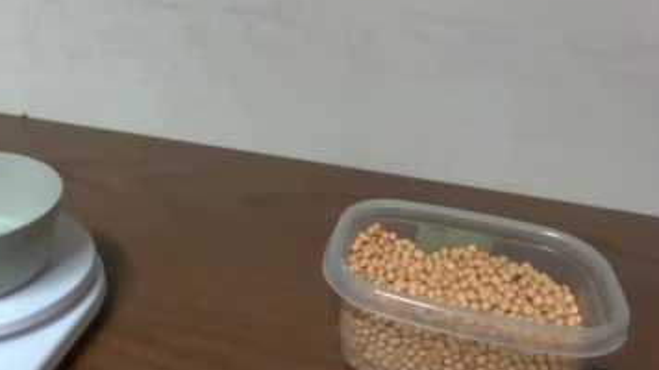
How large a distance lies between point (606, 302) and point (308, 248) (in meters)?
0.22

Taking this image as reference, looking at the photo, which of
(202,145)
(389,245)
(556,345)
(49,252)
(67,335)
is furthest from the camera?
(202,145)

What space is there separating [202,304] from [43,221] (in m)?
0.12

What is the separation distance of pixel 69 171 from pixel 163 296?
0.22 meters

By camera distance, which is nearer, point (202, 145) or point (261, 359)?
point (261, 359)

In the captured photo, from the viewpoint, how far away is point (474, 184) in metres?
0.62

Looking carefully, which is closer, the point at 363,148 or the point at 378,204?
the point at 378,204

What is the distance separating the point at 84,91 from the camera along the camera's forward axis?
2.071 ft

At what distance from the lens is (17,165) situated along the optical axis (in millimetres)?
366

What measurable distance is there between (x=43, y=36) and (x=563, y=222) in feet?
1.80

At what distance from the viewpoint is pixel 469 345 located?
0.31 meters

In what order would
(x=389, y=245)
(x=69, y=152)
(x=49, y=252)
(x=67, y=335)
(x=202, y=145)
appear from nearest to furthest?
(x=67, y=335)
(x=49, y=252)
(x=389, y=245)
(x=69, y=152)
(x=202, y=145)

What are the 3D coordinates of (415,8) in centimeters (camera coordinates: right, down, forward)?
(7.4, -15.6, 56.4)

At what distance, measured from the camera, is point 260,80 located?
0.60 meters

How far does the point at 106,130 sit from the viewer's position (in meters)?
0.65

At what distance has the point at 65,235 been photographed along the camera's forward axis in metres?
0.37

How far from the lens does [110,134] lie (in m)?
0.64

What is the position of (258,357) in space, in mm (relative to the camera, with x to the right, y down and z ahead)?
(-43, 104, 353)

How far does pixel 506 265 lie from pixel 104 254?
10.98 inches

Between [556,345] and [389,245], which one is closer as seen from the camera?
[556,345]

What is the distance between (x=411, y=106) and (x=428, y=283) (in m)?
0.28

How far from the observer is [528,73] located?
0.58 metres

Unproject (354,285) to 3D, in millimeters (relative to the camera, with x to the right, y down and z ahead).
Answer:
(12, 53, 312)
